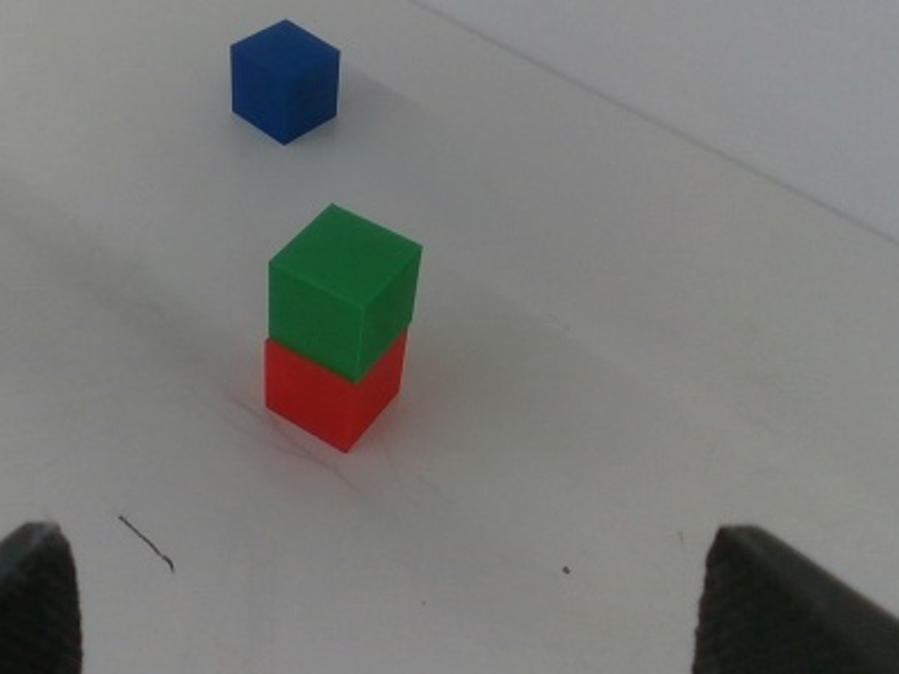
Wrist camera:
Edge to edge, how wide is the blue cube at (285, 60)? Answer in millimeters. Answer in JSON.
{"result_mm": 71}
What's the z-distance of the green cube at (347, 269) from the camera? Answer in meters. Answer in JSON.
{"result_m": 0.453}
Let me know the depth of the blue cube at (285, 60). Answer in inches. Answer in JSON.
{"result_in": 26.6}
